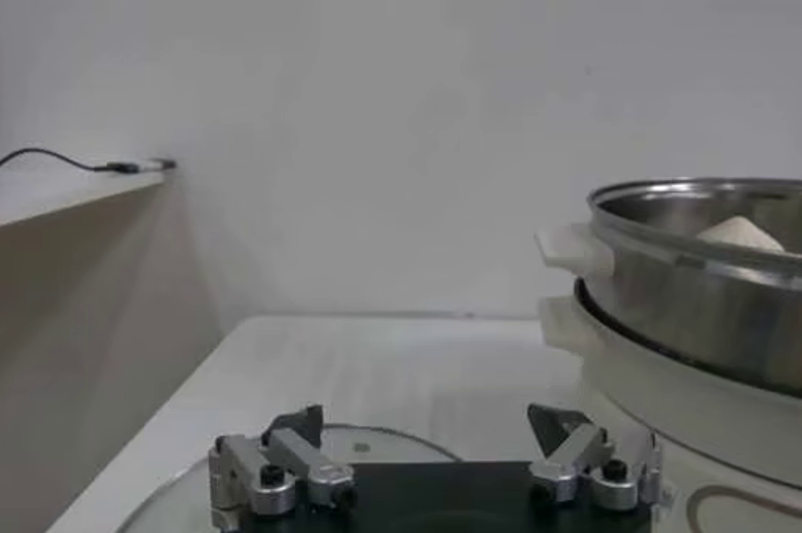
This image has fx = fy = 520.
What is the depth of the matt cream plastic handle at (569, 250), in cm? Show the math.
Real size: about 4.6 cm
Edges: (540, 250), (611, 250)
Apparent size = 611 - 540 = 71 px
Depth = focal length * real size / apparent size = 520 * 4.6 / 71 = 33.7 cm
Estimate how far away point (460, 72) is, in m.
0.626
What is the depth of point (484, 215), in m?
0.685
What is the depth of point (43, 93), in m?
0.680
